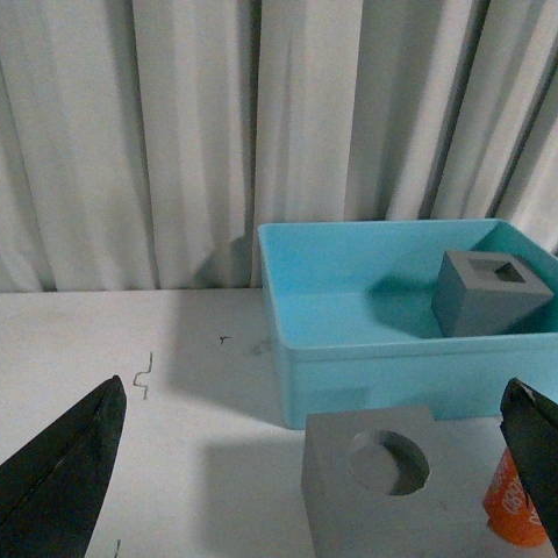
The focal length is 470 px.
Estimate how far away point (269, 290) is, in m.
0.451
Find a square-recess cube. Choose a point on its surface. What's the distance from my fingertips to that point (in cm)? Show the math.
Where the fingertips would meet: at (301, 383), depth ≈ 10.2 cm
Square-recess cube: at (487, 291), depth ≈ 47.0 cm
Ahead = object depth - fingertip depth = 47.0 - 10.2 = 36.8 cm
Right of the fingertips ≈ 22.2 cm
Down from the fingertips ≈ -1.6 cm
Distance = sqrt(ahead^2 + right^2 + down^2) = sqrt(36.8^2 + 22.2^2 + (-1.6)^2) = 43.0 cm
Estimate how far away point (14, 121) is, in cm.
50.0
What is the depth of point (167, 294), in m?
0.626
